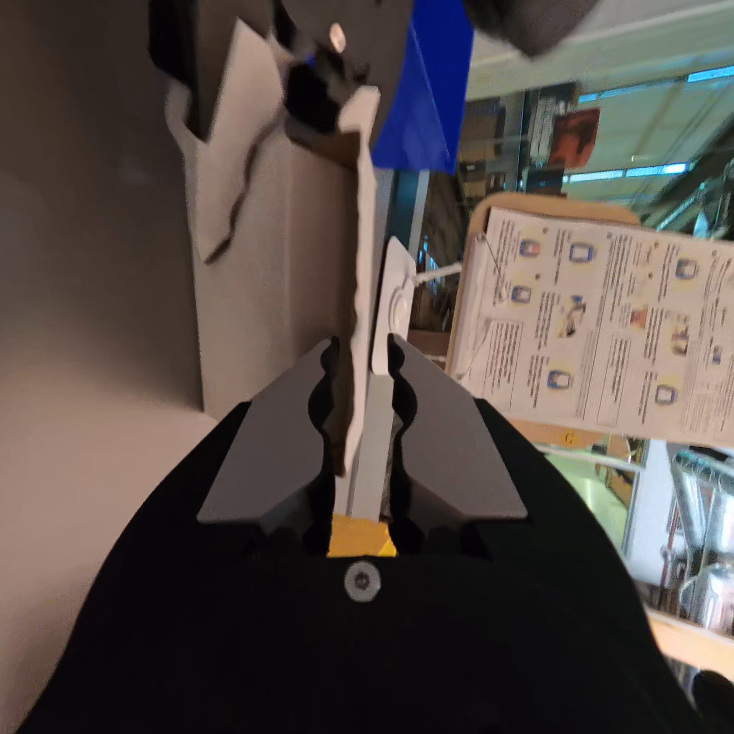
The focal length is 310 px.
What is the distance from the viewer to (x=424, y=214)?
3.129 meters

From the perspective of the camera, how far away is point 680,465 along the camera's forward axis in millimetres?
2646

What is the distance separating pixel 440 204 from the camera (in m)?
3.607

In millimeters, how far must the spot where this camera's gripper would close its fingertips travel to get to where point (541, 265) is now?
386

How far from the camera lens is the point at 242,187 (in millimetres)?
144

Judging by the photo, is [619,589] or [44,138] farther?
[44,138]

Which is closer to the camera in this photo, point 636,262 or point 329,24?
point 329,24

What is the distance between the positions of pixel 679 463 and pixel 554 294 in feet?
11.343

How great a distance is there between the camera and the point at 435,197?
11.192ft

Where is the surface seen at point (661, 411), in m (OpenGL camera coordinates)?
(0.413, -0.062, -0.431)

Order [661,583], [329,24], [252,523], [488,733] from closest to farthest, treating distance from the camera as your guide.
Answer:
[488,733] < [252,523] < [329,24] < [661,583]

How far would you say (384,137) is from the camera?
1.107ft

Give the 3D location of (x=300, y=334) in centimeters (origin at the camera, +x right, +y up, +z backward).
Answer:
(-3.2, 1.5, -14.7)

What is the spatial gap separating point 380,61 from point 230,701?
0.713ft

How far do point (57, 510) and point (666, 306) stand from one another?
647 millimetres

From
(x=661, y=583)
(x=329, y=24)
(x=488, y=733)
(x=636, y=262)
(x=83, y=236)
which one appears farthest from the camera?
(x=661, y=583)

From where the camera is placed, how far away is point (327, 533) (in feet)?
1.046

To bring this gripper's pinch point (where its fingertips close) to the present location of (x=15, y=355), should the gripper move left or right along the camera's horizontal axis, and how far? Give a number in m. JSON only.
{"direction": "left", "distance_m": 0.151}

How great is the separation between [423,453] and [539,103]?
395.2cm

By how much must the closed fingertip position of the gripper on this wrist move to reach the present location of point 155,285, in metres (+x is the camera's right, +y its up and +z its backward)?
(-0.123, 0.035, -0.028)

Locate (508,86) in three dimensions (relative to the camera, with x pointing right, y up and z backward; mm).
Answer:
(1244, 2466, -2705)

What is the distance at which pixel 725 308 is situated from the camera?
0.431 m

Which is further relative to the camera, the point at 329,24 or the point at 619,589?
the point at 329,24

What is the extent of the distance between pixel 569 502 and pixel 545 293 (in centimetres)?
43.3

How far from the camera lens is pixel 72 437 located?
0.156m

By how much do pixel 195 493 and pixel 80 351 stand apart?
0.460 feet

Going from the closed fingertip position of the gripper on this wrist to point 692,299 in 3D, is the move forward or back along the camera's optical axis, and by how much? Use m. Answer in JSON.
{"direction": "forward", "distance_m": 0.273}
